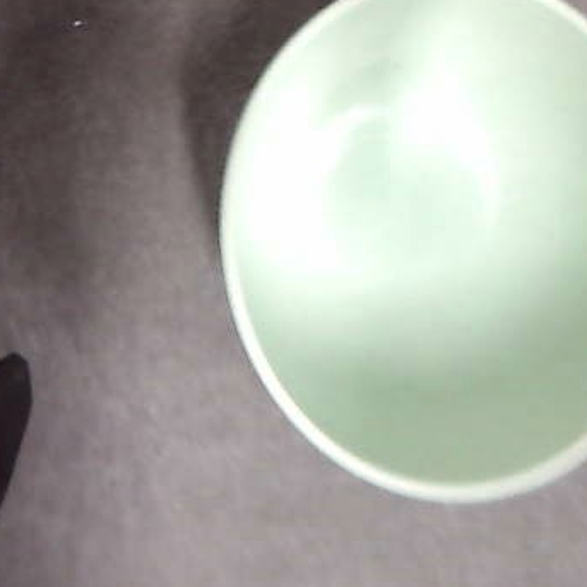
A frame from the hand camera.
Moving the gripper 100 millimeters ahead, are its fingertips carried past the green bowl at (454, 219)?
No
Should the robot shift its gripper right or left to make more space between the gripper and the green bowl at (454, 219)?
Left
